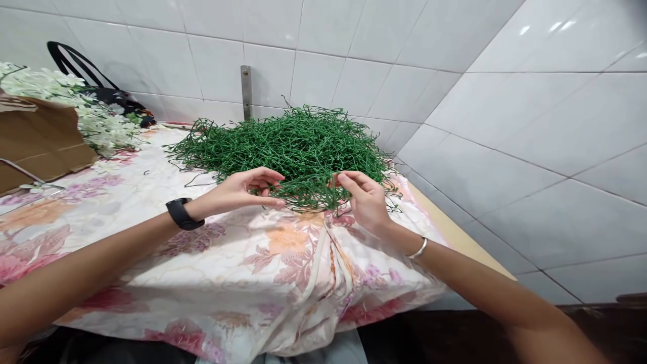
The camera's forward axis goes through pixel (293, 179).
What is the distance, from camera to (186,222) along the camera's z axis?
18.1cm

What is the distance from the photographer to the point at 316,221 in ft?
0.898

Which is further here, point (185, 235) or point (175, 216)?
point (185, 235)

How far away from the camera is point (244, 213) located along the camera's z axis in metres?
0.281

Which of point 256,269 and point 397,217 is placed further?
point 397,217

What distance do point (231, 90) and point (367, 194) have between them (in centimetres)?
61.5

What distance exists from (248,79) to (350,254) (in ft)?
2.206

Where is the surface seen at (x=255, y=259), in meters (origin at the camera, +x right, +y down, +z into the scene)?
(-0.051, 0.142, 0.213)

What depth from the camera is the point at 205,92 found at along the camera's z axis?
1.787 ft

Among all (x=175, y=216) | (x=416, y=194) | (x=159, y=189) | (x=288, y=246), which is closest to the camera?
(x=175, y=216)

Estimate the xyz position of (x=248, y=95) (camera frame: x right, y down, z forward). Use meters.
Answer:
(-0.156, -0.384, 0.549)

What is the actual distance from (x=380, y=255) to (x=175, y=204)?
29.3 cm

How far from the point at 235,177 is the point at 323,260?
0.630 ft

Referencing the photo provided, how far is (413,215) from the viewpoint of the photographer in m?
0.316

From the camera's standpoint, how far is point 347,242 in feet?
0.808

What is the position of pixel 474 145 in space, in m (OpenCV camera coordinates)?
(0.530, -0.133, 0.468)

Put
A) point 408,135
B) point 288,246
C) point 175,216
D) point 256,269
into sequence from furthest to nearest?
point 408,135 > point 288,246 > point 256,269 > point 175,216

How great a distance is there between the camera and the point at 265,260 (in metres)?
0.213

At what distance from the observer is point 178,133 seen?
55.9 centimetres

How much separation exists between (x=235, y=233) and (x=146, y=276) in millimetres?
109

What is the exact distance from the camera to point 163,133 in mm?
532

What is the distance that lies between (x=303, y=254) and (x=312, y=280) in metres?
0.039

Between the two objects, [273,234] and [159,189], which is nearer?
[273,234]
